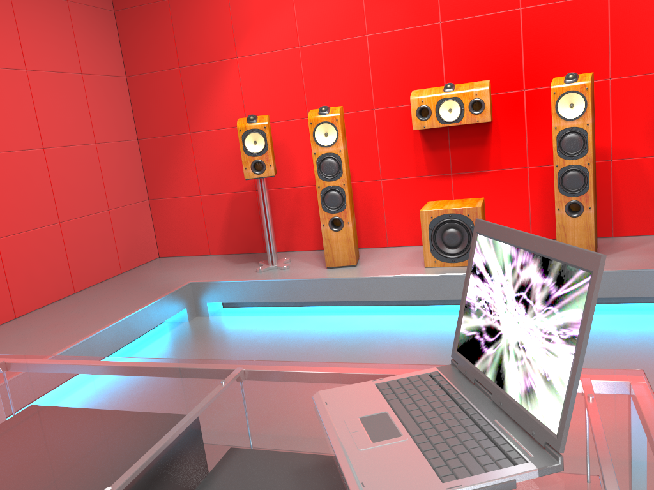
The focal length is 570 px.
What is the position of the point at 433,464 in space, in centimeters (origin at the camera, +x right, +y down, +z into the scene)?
(14, 29, 76)

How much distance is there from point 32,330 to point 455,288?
2.42 metres

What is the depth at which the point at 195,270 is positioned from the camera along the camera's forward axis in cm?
418

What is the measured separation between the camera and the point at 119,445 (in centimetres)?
94

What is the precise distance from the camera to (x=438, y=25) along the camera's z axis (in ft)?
12.2

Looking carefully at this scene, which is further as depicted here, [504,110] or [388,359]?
[504,110]

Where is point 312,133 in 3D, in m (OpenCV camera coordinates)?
(-0.09, -0.71, 3.58)

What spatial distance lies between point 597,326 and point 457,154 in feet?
4.92

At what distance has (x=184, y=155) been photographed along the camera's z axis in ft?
14.9

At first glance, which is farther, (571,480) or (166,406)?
(166,406)

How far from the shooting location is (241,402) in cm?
105

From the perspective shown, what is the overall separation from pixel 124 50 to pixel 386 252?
8.62 feet

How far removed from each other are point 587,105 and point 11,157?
3.39 meters

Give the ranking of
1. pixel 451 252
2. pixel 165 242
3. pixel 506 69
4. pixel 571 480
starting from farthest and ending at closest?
pixel 165 242 → pixel 506 69 → pixel 451 252 → pixel 571 480

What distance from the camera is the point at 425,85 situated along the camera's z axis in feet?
12.6

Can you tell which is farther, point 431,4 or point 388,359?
point 431,4

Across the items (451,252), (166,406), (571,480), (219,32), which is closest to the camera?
(571,480)

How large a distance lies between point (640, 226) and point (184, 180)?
11.0ft

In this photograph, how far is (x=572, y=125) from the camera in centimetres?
314

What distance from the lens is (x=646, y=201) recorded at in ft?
11.7

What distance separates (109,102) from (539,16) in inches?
123

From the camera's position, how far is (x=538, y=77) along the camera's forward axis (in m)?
3.61

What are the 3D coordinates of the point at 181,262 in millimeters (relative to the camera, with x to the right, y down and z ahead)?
(-1170, 141, 4541)
